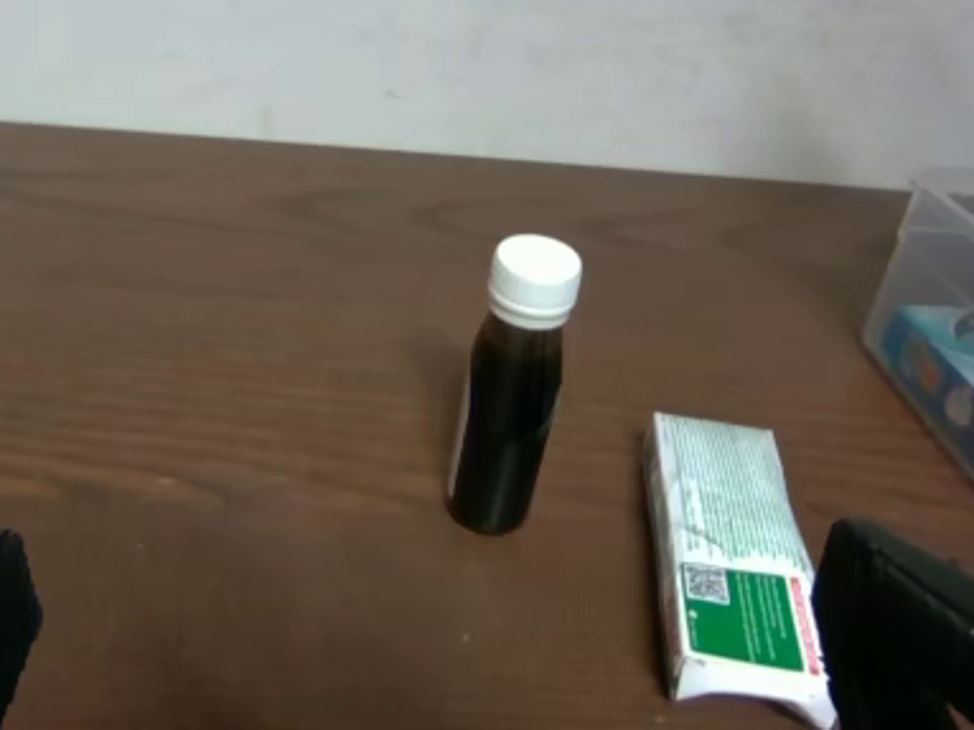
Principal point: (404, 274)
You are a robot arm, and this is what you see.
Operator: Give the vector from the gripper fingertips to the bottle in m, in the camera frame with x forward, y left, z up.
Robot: (0.186, -0.038, 0.000)
